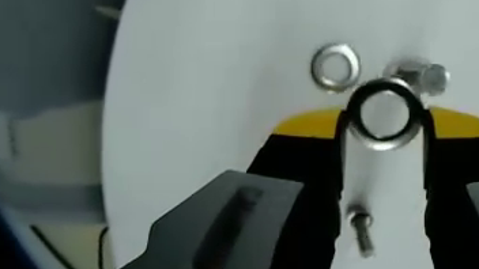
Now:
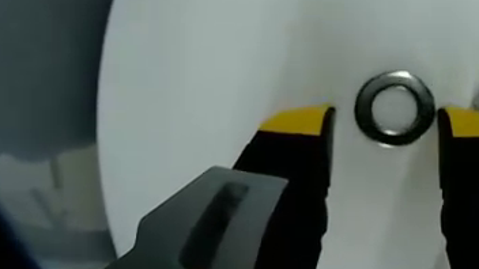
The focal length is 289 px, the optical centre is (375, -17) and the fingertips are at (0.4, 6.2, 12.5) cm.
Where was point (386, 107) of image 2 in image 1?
[329, 68]
